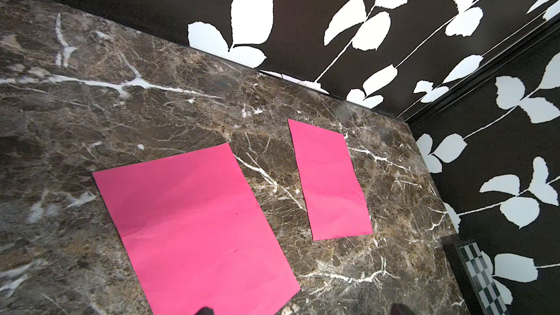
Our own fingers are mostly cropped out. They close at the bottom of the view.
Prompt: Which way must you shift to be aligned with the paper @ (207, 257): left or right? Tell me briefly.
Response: Confirmed: left.

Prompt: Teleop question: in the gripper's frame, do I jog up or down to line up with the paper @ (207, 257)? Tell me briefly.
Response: It's down in the gripper's frame.

